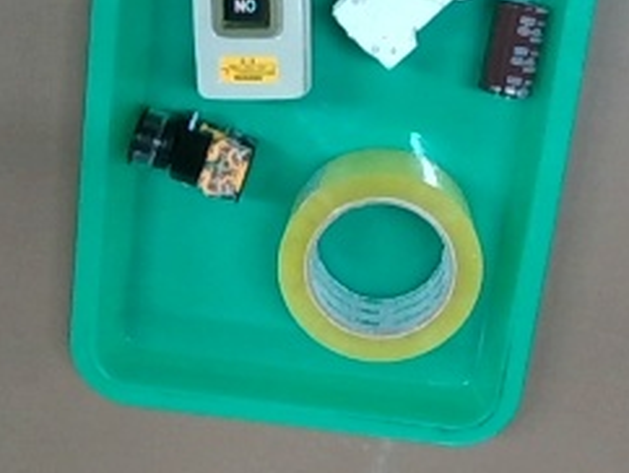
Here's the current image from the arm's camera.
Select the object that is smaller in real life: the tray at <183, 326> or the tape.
the tape

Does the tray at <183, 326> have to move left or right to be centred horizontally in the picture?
right

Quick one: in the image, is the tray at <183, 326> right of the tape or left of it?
left

